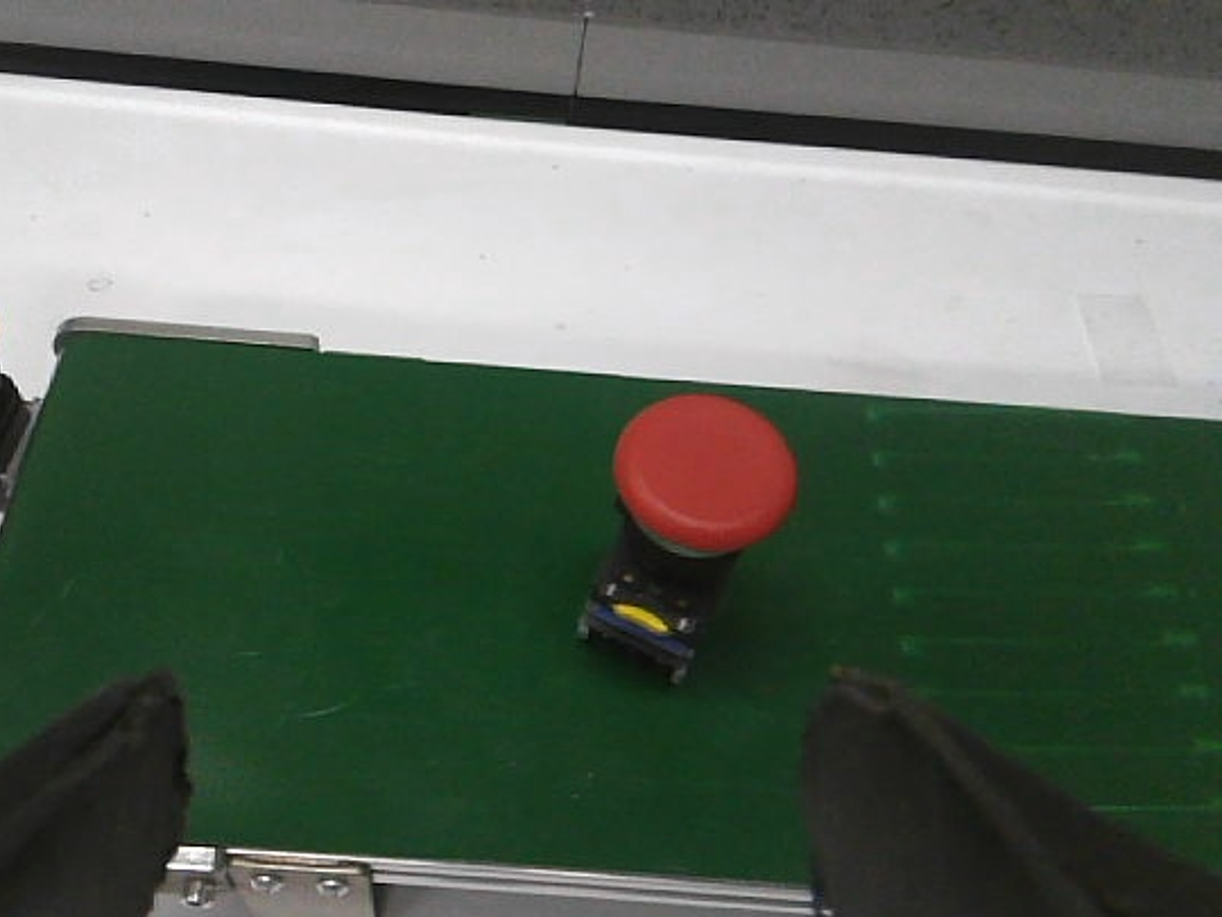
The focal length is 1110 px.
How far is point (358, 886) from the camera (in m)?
0.267
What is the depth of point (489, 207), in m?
0.466
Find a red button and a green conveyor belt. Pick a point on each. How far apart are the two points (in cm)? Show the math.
Red button: at (707, 474), depth: about 23.3 cm
Green conveyor belt: at (354, 544), depth: about 30.2 cm
Gap in the image plane: about 8.5 cm
Depth gap = 30.2 - 23.3 = 6.9 cm
Distance = sqrt(gap in the image plane^2 + depth gap^2) = sqrt(8.5^2 + 6.9^2) = 10.9 cm
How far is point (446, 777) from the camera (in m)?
0.269
